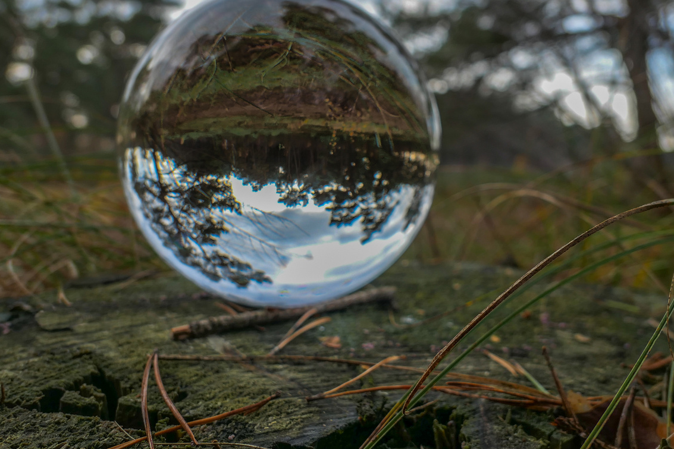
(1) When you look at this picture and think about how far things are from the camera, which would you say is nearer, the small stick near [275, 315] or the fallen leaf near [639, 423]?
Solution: fallen leaf
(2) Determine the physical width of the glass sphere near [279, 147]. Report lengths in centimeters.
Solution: 7.7
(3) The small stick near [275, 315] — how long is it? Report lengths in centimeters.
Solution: 6.1
